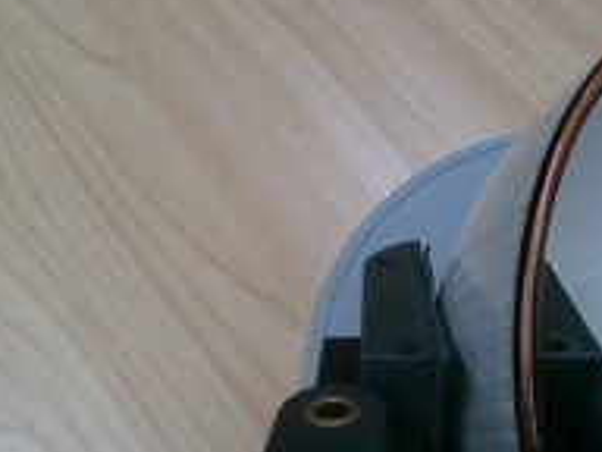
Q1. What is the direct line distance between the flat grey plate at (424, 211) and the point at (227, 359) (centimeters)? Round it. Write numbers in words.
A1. seven centimetres

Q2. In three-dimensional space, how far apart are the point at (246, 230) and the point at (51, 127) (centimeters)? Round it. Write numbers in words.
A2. eight centimetres

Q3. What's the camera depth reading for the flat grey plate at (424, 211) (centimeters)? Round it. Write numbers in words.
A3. twenty centimetres

